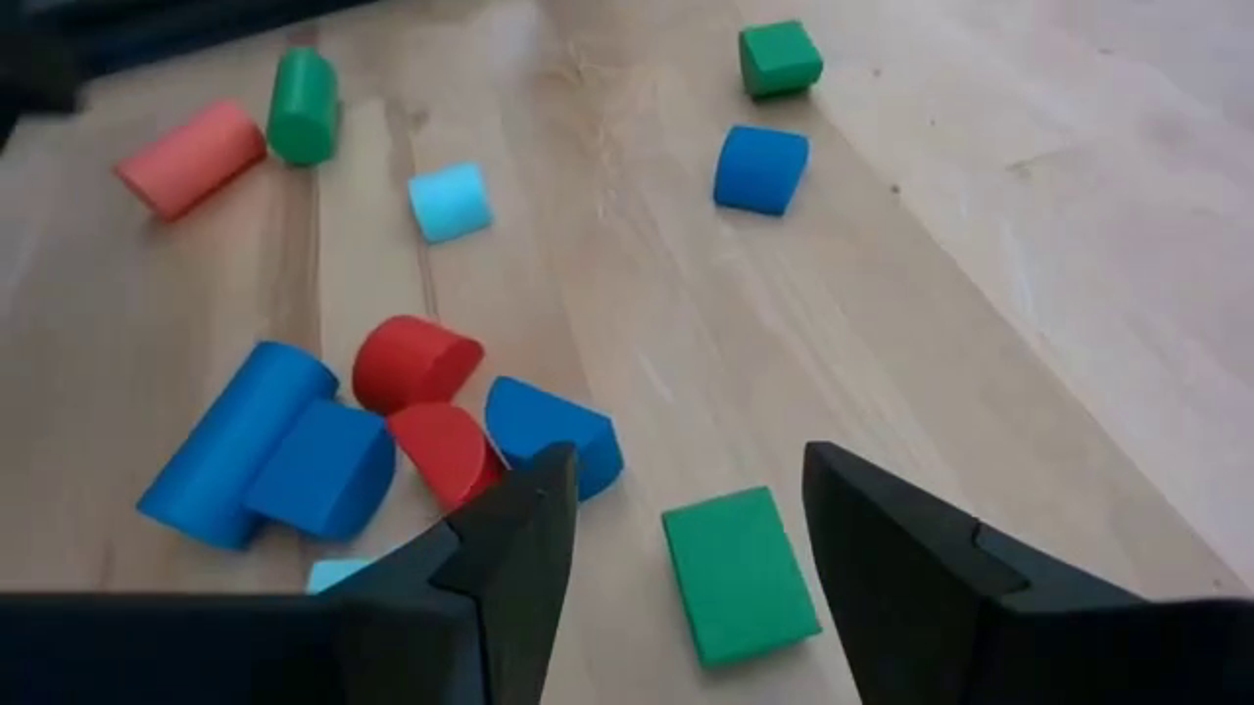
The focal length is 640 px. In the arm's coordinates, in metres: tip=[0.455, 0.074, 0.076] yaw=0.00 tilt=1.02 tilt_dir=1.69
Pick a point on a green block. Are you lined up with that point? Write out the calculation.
Green block: at (739, 574)
Where the gripper would land if lowered straight down: (717, 574)
Offset right in the picture ≈ 0.005 m
Offset up in the picture ≈ -0.001 m
Picture right, in the arm's axes = (cos(yaw), sin(yaw)) = (cos(0.00), sin(0.00)) = (1.000, 0.000)
Picture up, in the arm's axes = (-sin(yaw), cos(yaw)) = (0.000, 1.000)
Move = offset right × picture right + offset up × picture up = 0.005 × (1.000, 0.000) + (-0.001) × (0.000, 1.000) = (0.005, -0.001) m
Target = tip + move = (0.455, 0.074) + (0.005, -0.001) = (0.460, 0.073) m
Length of the move = √(0.005² + (-0.001)²) = 0.005 m
Lined up (within 0.02 m)? 0.005 < 0.02, so yes
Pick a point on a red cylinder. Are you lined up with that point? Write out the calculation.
Red cylinder: at (187, 159)
Where the gripper would land if lowered straight down: (717, 574)
Offset right in the picture ≈ -0.232 m
Offset up in the picture ≈ 0.201 m
Picture right, in the arm's axes = (cos(yaw), sin(yaw)) = (cos(0.00), sin(0.00)) = (1.000, 0.000)
Picture up, in the arm's axes = (-sin(yaw), cos(yaw)) = (0.000, 1.000)
Move = offset right × picture right + offset up × picture up = -0.232 × (1.000, 0.000) + 0.201 × (0.000, 1.000) = (-0.232, 0.201) m
Target = tip + move = (0.455, 0.074) + (-0.232, 0.201) = (0.223, 0.275) m
Length of the move = √((-0.232)² + 0.201²) = 0.307 m
Lined up (within 0.02 m)? 0.307 ≥ 0.02, so no
